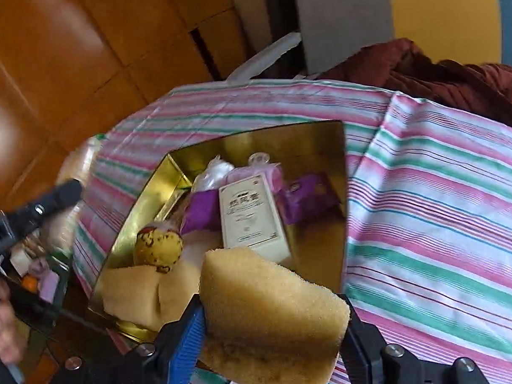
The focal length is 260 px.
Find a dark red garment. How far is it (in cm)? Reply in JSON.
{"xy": [464, 78], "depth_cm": 33.6}
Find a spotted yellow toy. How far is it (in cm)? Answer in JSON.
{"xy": [159, 247], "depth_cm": 24.1}
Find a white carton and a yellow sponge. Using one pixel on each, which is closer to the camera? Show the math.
White carton: pixel (251, 213), depth ≈ 23.7 cm
Yellow sponge: pixel (270, 315), depth ≈ 9.4 cm
Compare the depths: 9.4 < 23.7
Answer: yellow sponge
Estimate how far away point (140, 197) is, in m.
0.336
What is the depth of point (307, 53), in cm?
86.7
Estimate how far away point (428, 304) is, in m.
0.188
